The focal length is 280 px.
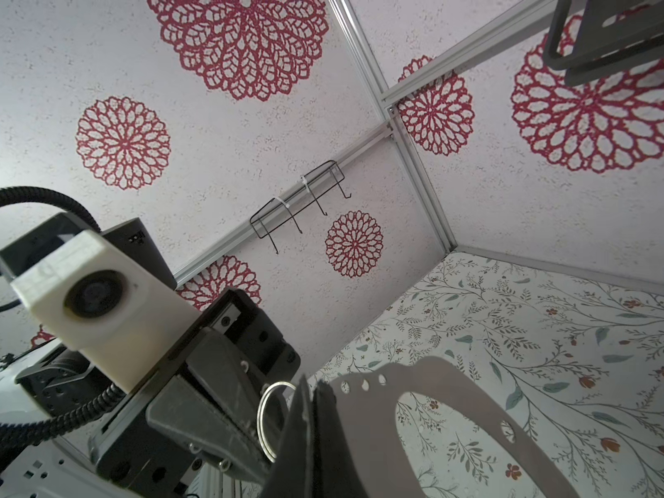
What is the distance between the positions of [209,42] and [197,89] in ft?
0.313

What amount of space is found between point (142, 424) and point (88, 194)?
23.67 inches

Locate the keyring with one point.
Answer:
(259,416)

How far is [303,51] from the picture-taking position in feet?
2.094

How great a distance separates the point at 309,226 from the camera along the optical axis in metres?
0.706

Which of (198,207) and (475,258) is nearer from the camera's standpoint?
(198,207)

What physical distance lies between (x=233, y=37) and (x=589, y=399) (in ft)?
2.748

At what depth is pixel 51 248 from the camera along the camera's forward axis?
9.8 cm

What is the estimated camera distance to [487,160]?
1.935 feet

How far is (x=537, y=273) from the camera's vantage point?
576 mm

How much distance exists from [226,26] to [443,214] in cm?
68.3

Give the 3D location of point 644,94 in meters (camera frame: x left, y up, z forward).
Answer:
(-0.379, 0.176, 0.360)

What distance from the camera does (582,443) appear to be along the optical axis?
0.350 metres

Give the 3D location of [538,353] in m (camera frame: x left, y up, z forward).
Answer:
(-0.317, -0.151, 0.455)

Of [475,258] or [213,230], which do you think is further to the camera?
[475,258]

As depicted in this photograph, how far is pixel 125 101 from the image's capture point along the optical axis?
53.0 cm

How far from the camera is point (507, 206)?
614 mm

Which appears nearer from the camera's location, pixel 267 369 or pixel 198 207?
pixel 267 369
